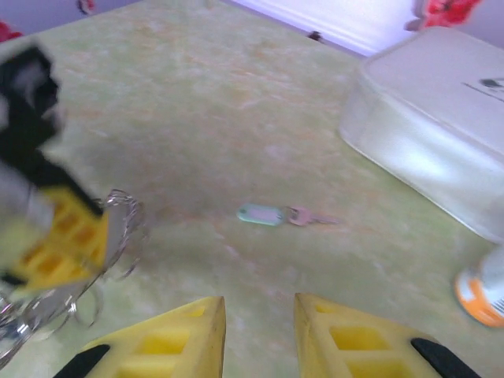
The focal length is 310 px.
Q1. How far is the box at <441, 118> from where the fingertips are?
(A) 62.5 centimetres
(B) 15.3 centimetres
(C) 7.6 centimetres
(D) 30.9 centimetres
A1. D

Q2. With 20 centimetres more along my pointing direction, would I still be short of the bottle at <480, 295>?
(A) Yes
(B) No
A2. B

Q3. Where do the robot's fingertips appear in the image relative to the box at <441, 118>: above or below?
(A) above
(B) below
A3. B

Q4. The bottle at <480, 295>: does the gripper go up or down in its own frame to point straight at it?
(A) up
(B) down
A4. B

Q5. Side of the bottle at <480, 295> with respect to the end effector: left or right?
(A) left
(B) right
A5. B

